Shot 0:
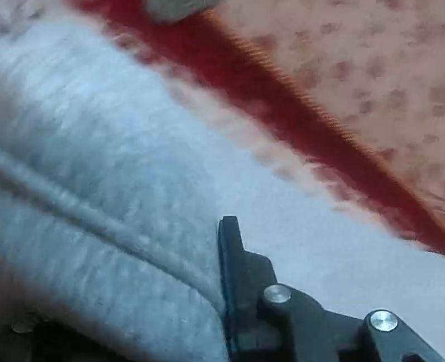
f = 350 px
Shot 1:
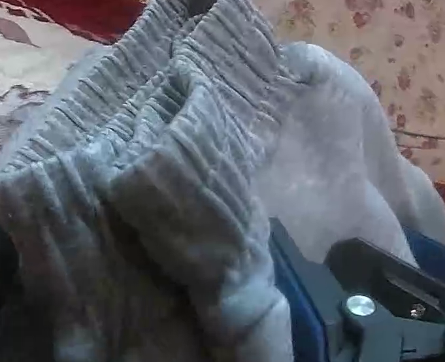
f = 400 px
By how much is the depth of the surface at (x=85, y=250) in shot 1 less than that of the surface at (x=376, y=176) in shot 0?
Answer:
41.6 centimeters.
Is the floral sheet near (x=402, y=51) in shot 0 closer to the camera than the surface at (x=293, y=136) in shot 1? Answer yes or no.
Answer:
No.
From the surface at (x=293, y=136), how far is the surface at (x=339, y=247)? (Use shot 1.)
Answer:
4.4 centimeters.
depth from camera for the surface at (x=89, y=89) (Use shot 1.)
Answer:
11.0 centimeters.
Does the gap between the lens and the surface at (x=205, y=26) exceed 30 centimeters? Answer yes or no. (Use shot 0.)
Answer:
Yes.
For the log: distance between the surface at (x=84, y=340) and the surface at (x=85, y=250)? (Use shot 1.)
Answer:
2.3 centimeters.
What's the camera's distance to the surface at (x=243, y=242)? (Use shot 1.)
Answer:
9.1 centimeters.
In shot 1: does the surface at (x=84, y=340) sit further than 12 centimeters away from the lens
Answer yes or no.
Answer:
No.
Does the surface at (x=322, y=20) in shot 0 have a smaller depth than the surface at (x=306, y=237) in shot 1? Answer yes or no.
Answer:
No.
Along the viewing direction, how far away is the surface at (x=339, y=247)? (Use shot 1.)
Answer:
14.1 centimeters.
